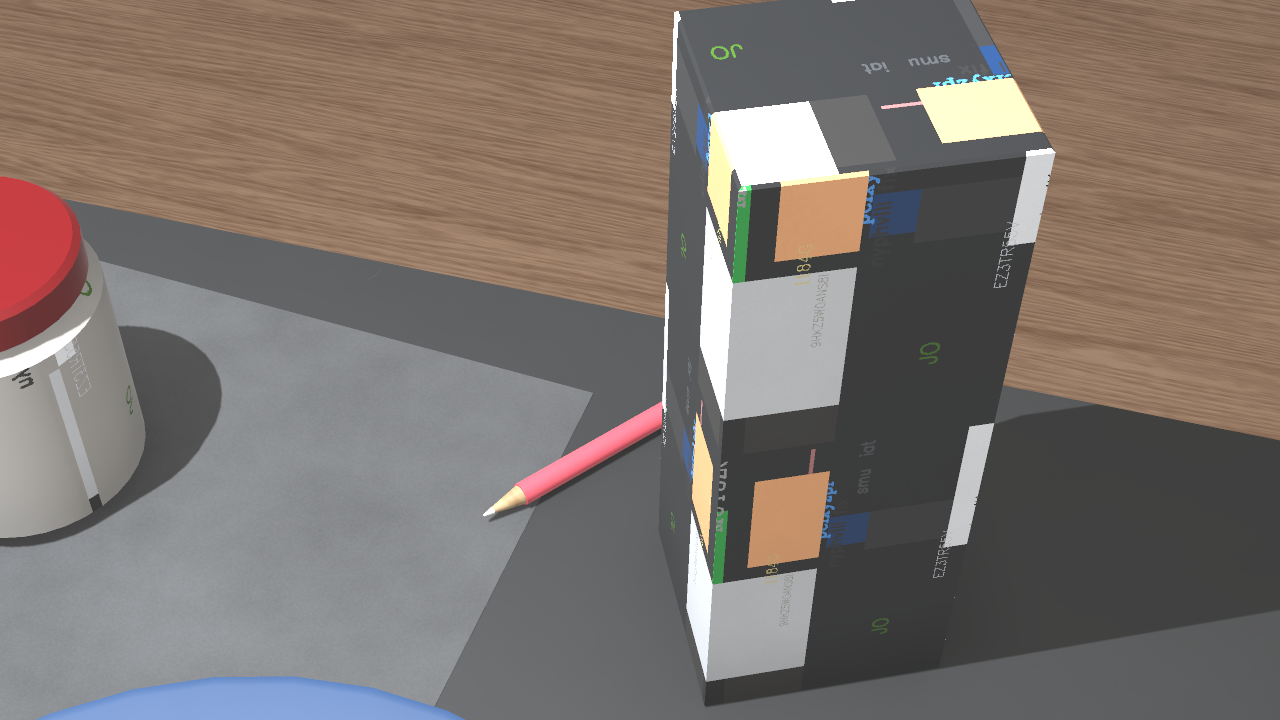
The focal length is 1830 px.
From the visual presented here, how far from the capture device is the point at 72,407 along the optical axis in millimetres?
550

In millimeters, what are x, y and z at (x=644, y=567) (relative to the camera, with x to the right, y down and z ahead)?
(1, 65, 577)

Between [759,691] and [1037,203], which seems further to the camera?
[759,691]

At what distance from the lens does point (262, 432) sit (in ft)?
2.015

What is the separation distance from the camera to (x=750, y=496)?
0.473 m

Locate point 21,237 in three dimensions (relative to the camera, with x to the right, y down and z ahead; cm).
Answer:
(-18.2, -3.6, 53.8)

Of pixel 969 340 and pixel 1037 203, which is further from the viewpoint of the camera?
pixel 969 340

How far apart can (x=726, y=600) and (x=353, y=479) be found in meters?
0.154

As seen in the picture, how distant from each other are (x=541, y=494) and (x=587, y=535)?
21 millimetres

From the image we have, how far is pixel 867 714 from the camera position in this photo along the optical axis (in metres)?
0.540

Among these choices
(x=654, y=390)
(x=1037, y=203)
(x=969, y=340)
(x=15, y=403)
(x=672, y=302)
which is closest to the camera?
(x=1037, y=203)

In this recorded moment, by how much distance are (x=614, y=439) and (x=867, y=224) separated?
21.0 centimetres

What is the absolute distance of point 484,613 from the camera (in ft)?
1.850

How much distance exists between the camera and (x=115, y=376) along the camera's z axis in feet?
1.863

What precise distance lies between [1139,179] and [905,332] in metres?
1.449

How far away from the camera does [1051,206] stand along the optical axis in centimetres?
178.3

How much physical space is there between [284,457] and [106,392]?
67 mm

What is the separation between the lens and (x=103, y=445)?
571 millimetres

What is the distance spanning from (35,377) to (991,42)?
0.289 metres

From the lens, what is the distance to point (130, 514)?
1.933 ft

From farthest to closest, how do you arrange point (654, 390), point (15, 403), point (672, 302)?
point (654, 390)
point (15, 403)
point (672, 302)

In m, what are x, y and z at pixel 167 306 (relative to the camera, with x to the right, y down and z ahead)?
(-0.169, -0.019, 0.655)
